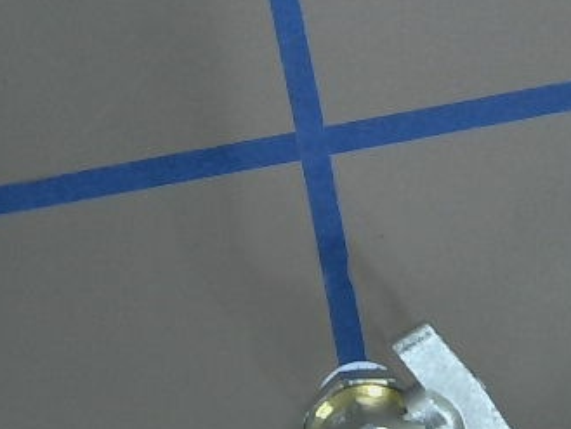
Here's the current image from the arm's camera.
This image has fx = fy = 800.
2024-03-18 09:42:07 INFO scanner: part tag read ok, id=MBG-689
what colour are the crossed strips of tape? blue
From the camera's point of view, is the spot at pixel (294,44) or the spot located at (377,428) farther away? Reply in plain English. The spot at pixel (294,44), by depth.
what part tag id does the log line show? MBG-689
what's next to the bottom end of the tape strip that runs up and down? a shiny metal fitting
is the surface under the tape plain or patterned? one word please plain
